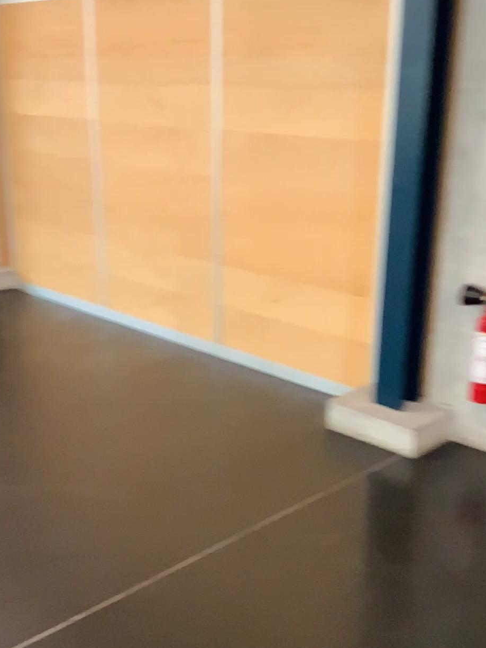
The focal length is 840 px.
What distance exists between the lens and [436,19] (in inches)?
138

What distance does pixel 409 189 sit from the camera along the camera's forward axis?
3.64 meters

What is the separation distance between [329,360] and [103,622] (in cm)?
225

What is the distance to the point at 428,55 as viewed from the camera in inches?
139

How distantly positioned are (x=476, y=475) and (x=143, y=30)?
305cm

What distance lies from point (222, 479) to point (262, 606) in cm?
90

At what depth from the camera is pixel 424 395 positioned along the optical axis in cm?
389

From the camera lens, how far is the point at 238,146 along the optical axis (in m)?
4.64

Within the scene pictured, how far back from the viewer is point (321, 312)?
4444 mm

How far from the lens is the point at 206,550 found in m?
2.96

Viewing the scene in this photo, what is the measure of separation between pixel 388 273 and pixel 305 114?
1.05 metres

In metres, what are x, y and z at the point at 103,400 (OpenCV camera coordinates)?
(-0.73, 0.40, 4.34)

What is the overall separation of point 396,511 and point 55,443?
159 centimetres

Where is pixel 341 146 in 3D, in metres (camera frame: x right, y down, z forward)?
(0.48, -0.87, 4.16)

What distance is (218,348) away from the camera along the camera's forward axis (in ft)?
16.2

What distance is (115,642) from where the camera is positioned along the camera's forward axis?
8.05 ft

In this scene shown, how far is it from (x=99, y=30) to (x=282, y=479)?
119 inches

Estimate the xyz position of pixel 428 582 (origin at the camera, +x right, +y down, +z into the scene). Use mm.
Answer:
(624, 868, 2771)
